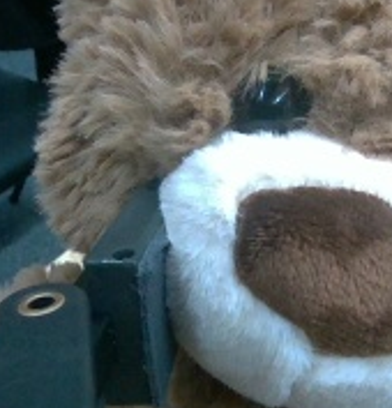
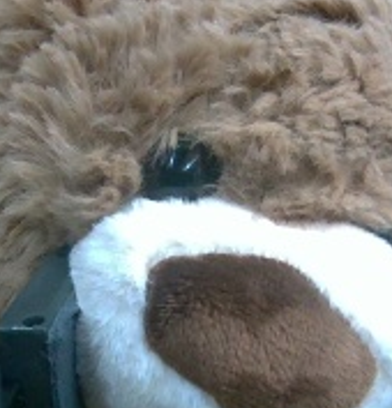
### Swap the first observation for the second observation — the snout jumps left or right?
left

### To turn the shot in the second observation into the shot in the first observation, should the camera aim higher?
no

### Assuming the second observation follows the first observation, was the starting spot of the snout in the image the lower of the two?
no

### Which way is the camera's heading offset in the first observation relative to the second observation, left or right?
left

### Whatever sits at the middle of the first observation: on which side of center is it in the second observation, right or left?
left

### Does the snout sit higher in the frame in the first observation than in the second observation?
yes

